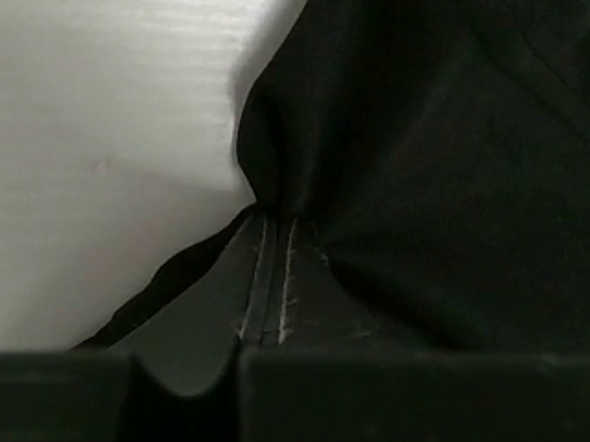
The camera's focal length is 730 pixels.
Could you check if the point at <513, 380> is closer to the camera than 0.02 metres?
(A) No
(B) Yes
A
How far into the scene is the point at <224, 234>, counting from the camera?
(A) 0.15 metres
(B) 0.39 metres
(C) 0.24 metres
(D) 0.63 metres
A
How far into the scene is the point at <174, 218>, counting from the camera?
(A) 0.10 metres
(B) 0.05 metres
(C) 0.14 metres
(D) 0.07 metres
C
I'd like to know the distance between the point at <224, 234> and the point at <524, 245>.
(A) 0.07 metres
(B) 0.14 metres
A
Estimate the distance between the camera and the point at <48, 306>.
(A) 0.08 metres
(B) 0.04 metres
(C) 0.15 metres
C
